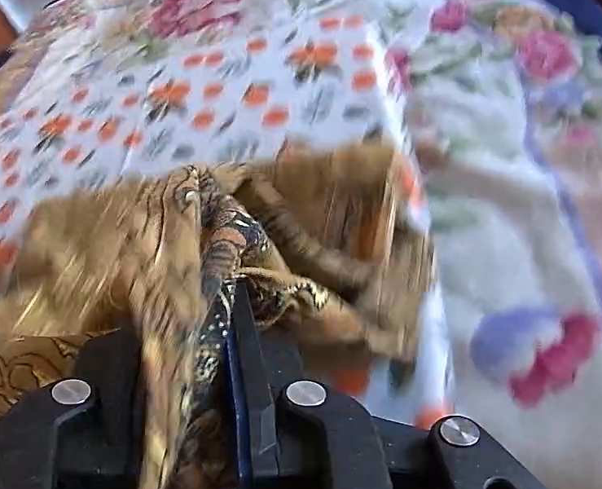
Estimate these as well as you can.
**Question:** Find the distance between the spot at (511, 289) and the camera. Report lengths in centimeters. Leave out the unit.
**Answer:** 52.1

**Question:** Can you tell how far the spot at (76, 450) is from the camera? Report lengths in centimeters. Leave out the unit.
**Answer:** 7.1

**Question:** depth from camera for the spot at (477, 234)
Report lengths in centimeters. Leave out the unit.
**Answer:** 56.6

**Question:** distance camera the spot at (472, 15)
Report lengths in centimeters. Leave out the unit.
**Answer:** 80.5

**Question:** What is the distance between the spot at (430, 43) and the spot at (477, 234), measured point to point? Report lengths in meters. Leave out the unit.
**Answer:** 0.392

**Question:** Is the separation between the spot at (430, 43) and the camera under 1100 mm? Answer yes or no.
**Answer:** Yes

